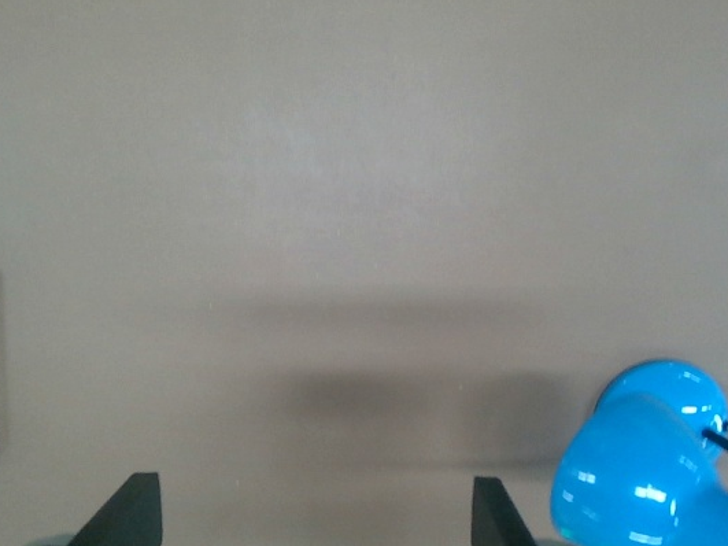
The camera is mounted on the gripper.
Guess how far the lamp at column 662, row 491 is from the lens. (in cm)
About 30.8 cm
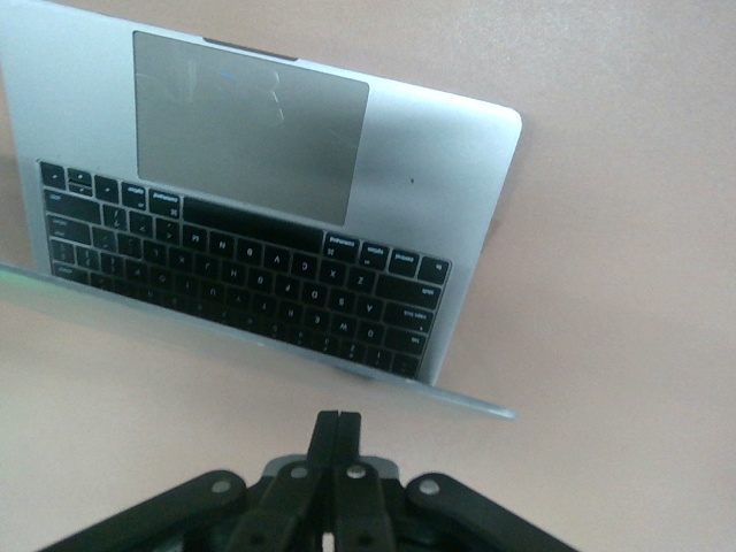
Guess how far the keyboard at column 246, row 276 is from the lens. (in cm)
About 29.8 cm
